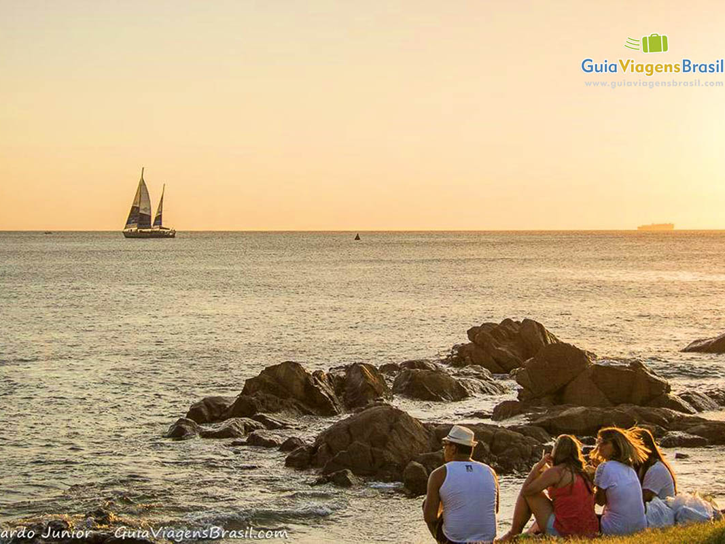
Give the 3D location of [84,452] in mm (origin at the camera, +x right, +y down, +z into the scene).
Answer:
(-7120, 4622, 23294)

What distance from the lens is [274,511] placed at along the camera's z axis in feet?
59.6

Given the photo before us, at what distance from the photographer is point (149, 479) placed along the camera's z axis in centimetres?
2050

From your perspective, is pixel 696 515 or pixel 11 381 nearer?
pixel 696 515

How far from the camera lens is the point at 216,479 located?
20491 mm

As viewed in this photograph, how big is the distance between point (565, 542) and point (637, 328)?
138ft

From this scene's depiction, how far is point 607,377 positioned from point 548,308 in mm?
38621

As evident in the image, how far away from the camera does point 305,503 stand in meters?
18.6

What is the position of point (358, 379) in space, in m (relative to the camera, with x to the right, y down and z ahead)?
(-0.13, 3.50, 29.56)

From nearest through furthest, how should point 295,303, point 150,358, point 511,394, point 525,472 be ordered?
point 525,472, point 511,394, point 150,358, point 295,303

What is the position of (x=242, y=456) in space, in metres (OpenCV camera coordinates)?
(-2.96, 4.57, 22.52)

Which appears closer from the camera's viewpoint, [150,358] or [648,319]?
[150,358]

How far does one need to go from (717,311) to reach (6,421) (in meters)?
49.9

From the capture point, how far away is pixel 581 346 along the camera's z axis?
1757 inches

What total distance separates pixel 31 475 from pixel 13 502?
7.05ft

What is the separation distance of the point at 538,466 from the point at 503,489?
20.5ft

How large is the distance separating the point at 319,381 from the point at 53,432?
26.9ft

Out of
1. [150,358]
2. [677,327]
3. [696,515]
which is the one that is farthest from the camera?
[677,327]

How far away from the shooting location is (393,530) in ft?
55.3

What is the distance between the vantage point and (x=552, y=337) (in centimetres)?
3830

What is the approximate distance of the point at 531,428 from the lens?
22.8 metres

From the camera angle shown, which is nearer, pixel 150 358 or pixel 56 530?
pixel 56 530

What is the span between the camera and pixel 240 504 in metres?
18.6
